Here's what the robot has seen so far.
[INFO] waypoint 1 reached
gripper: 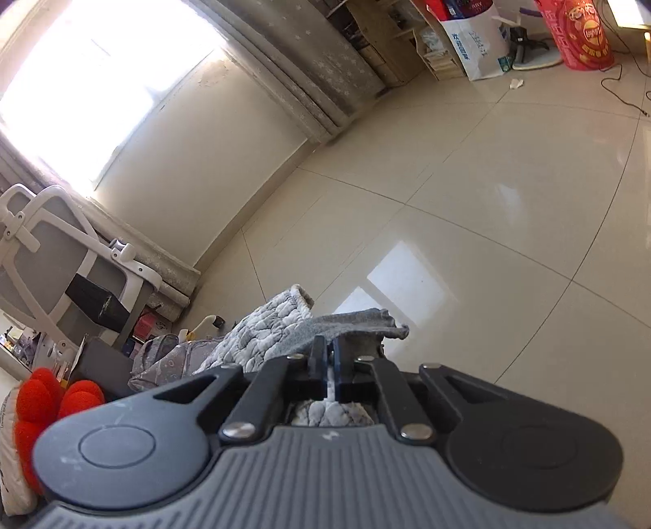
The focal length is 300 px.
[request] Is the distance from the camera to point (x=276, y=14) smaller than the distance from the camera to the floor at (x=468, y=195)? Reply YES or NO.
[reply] NO
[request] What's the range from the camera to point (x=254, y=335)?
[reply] Point (x=254, y=335) sits about 0.26 m away.
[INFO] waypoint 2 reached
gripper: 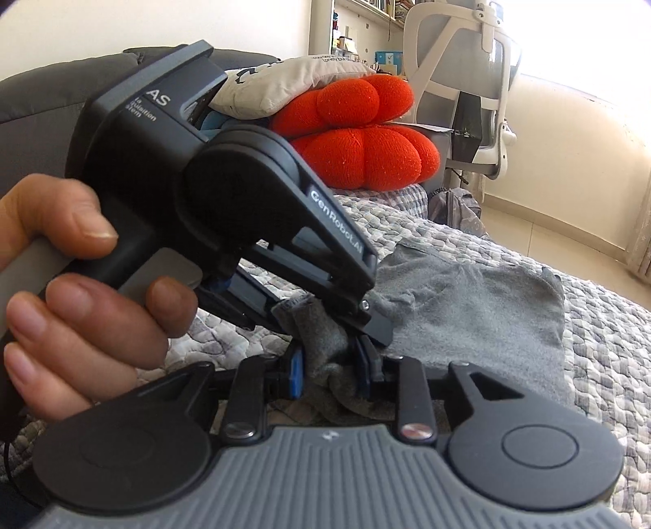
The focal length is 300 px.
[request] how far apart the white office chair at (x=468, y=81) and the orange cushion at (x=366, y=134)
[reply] Best guess: 0.64 m.
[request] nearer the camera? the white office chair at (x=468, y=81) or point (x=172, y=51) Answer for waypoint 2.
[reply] Point (x=172, y=51) is nearer the lens.
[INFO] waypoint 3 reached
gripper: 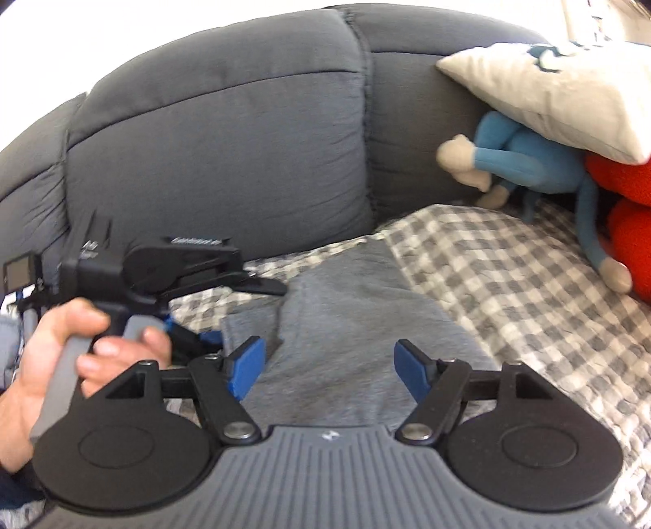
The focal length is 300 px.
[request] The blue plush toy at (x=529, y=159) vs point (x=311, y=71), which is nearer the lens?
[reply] The blue plush toy at (x=529, y=159), by the look of it.
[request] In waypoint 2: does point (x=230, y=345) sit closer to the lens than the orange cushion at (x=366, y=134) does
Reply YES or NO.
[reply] YES
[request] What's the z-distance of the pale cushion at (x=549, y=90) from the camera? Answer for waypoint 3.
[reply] I'd say 0.23 m.
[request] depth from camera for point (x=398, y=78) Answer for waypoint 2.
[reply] Estimated at 0.57 m.
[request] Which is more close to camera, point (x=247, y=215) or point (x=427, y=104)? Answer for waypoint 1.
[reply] That's point (x=427, y=104).
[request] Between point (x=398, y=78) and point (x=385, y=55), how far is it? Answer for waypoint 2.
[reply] Around 1.58 m, point to point.
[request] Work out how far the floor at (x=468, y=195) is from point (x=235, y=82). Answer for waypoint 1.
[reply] About 1.75 m apart.
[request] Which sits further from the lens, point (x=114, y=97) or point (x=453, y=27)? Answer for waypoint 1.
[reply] The farther one is point (x=114, y=97).
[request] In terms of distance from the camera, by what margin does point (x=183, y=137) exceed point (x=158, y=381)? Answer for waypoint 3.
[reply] That's about 0.29 m.
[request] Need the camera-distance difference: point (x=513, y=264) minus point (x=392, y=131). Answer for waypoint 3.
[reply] Estimated -0.14 m.
